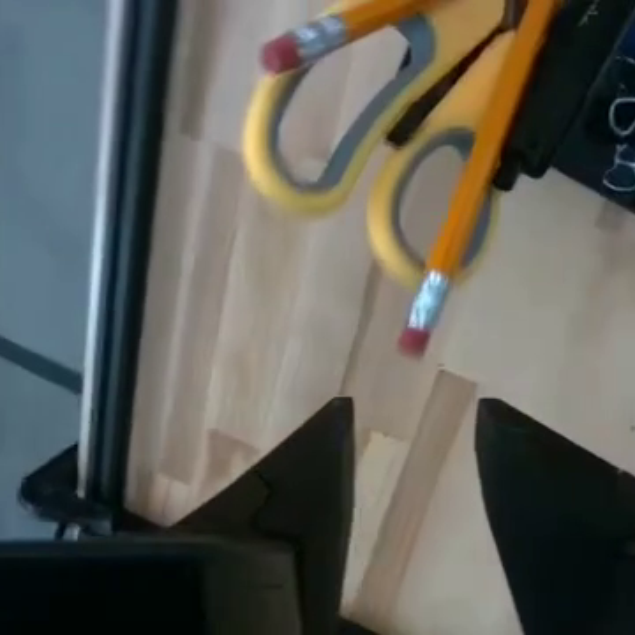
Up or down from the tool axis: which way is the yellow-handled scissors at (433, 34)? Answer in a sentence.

Shift up.

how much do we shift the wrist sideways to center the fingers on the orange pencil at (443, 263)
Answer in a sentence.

It comes to 0.4 inches to the right.

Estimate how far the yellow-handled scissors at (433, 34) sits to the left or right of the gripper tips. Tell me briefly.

0.3 inches to the right, more or less.

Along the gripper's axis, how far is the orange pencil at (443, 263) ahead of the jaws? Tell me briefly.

Estimated 1.8 inches.

